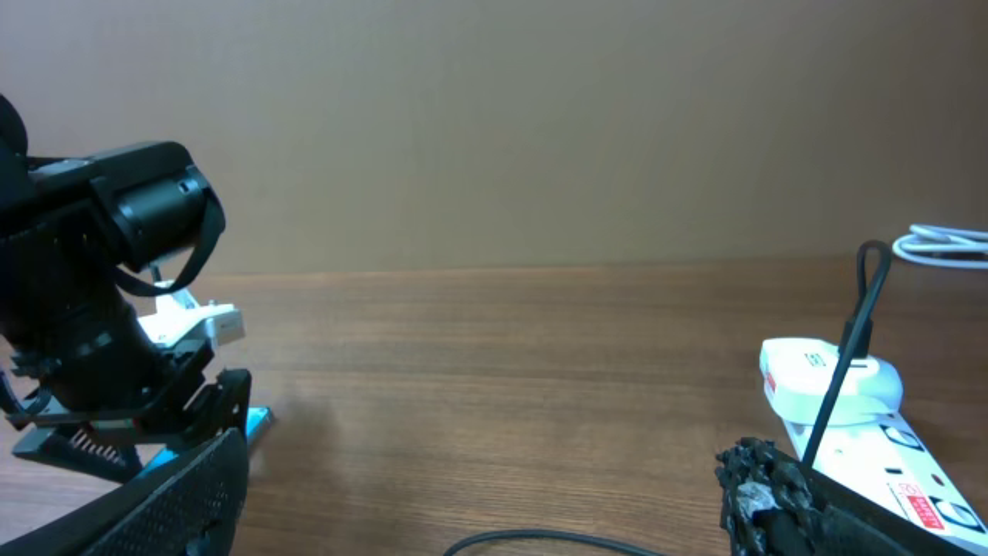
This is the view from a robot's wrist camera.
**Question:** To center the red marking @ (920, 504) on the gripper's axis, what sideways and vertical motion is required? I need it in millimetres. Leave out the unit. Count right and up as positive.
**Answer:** [217, -138]

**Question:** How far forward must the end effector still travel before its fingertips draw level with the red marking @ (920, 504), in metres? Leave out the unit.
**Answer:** 0.110

